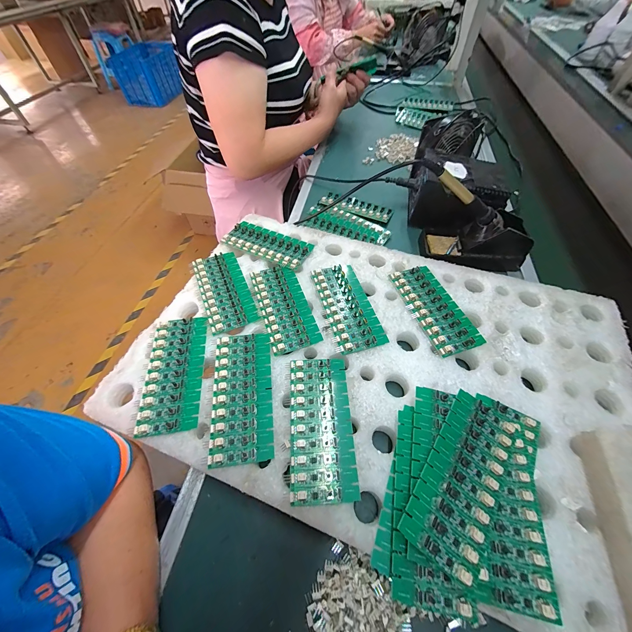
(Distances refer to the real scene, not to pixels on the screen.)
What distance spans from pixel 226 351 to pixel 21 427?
6.66 inches

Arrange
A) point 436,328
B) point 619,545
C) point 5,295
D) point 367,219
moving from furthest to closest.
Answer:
point 5,295
point 367,219
point 436,328
point 619,545

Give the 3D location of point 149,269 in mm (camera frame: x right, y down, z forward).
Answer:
(-972, -273, 1597)

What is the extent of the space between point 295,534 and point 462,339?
0.28 meters

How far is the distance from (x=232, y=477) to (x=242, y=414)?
56mm

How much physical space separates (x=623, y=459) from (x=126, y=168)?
115.88 inches

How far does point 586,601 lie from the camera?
20.6cm

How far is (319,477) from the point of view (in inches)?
9.96

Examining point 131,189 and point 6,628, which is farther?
point 131,189

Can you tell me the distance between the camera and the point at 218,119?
0.58m

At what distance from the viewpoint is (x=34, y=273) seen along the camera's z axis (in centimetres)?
153.2

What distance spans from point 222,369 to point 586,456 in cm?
36.3

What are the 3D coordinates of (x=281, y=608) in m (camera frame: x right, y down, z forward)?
(-0.029, 0.246, 0.230)

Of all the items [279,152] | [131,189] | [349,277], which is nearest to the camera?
[349,277]

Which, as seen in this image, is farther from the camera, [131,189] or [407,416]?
[131,189]

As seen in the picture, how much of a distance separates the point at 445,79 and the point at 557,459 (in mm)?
1174

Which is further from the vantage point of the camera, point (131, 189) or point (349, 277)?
point (131, 189)

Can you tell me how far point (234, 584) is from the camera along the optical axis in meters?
0.24

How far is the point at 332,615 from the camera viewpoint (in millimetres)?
221

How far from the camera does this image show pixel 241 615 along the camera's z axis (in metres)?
0.23

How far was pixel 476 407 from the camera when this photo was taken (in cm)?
26.1

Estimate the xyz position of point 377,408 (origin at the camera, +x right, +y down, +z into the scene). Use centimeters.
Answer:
(6.6, 9.9, 29.1)

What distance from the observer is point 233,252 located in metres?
0.43
